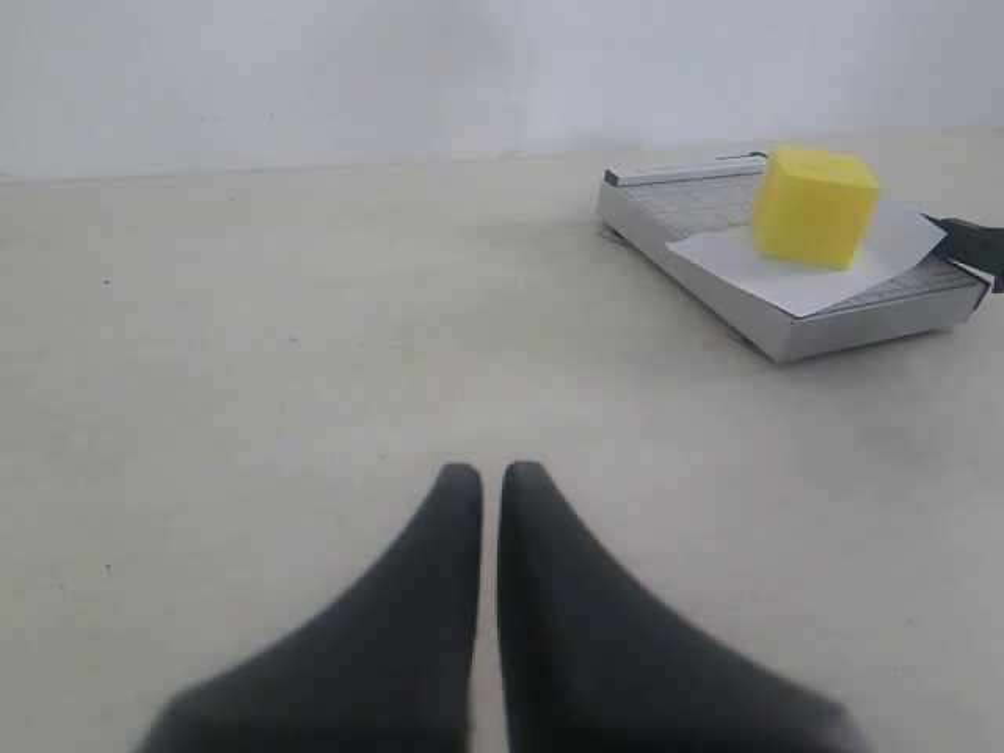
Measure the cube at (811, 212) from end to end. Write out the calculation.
Actual size ≈ 8.1 cm
Endpoints: (796, 260), (832, 153)
Size in pixels = sqrt((832 - 796)^2 + (260 - 153)^2) = 113 px
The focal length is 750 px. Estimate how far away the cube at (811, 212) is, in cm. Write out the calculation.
Distance = focal length * actual size / size in pixels = 750 * 8.1 / 113 = 53.8 cm
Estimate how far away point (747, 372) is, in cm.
47.4
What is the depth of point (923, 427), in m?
0.447
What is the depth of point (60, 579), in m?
0.307
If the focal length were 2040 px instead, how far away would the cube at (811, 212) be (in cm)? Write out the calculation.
Distance = focal length * actual size / size in pixels = 2040 * 8.1 / 113 = 146.2 cm
